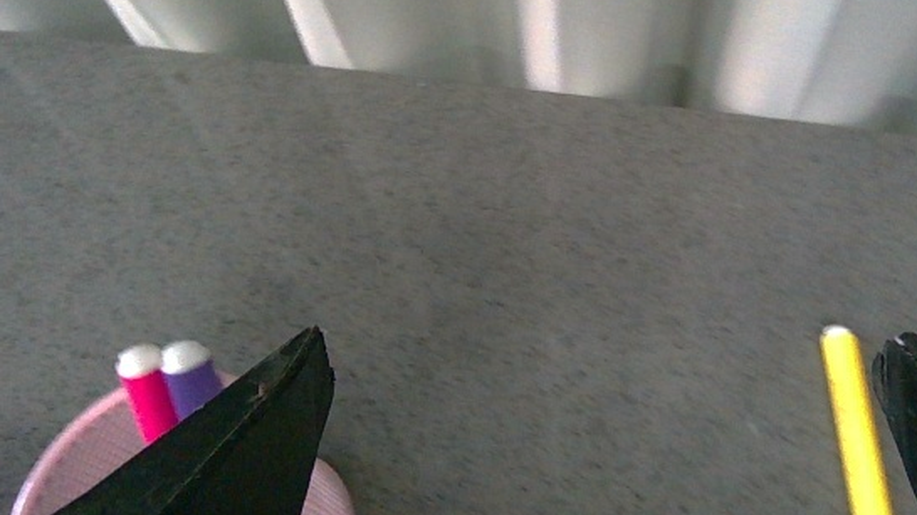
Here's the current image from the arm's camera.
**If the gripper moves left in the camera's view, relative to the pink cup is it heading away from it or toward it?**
toward it

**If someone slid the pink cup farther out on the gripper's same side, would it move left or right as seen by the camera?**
left

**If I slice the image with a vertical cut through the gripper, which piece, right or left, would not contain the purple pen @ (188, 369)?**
right

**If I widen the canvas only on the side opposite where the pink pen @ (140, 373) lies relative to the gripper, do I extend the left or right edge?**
right

